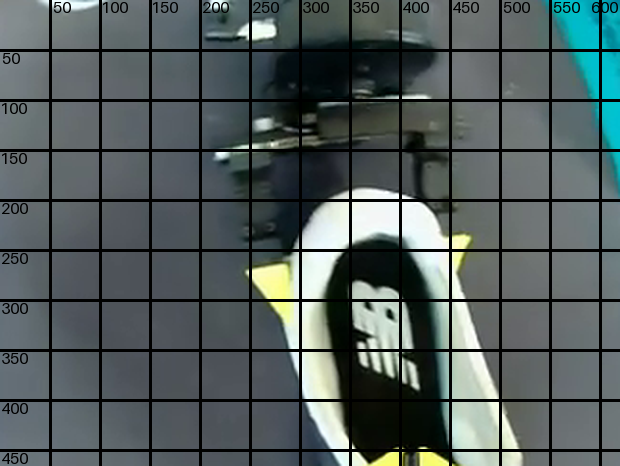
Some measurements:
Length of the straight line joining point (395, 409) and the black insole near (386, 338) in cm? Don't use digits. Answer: Four centimetres
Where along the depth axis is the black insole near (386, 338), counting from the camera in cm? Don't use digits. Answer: Twenty centimetres
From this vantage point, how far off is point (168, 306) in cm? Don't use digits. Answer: Twenty-five centimetres
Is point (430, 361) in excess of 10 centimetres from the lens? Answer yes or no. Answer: Yes
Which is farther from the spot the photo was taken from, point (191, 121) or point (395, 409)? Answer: Point (191, 121)
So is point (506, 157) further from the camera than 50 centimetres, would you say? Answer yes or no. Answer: No
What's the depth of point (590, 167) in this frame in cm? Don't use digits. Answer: Twenty-seven centimetres
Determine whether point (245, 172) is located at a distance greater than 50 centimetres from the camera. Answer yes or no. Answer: No
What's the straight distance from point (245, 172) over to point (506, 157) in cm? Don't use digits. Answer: Nineteen centimetres
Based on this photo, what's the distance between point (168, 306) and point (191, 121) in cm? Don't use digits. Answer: Thirteen centimetres
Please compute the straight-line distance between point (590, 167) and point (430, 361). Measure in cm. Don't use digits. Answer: Twenty-two centimetres
